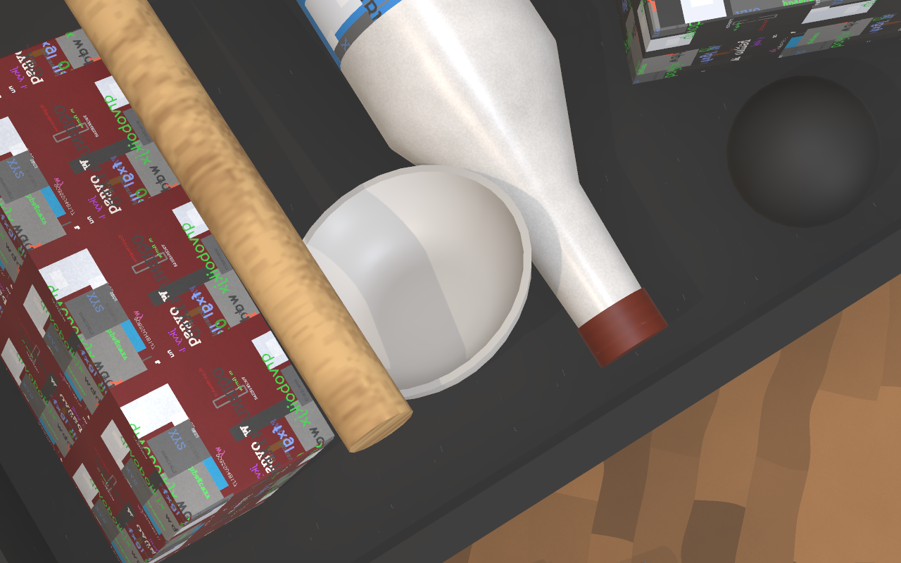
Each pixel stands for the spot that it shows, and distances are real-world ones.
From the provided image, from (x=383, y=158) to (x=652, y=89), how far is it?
114 millimetres

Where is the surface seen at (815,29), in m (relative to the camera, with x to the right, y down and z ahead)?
(0.142, -0.098, 0.646)

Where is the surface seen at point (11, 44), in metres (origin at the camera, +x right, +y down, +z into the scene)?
(-0.180, -0.097, 0.682)

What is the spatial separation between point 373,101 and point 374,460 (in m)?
0.142

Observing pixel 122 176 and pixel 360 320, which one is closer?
pixel 122 176

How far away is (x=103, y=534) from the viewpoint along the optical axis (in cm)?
65.2

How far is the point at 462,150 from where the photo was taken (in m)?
0.613

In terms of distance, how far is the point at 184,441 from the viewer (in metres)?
0.555

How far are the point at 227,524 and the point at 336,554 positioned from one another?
44mm

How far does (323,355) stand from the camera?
54.5 centimetres

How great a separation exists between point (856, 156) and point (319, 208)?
0.212 metres

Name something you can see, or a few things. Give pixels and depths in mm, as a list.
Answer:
- bottle [495, 129]: 608 mm

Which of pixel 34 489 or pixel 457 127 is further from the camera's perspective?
pixel 34 489

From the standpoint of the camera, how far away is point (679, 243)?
66.9 centimetres

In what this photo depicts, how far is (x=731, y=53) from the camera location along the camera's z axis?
25.96 inches

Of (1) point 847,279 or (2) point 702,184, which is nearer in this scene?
(1) point 847,279

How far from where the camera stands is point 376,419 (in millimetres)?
538

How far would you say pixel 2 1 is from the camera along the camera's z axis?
68.4 cm
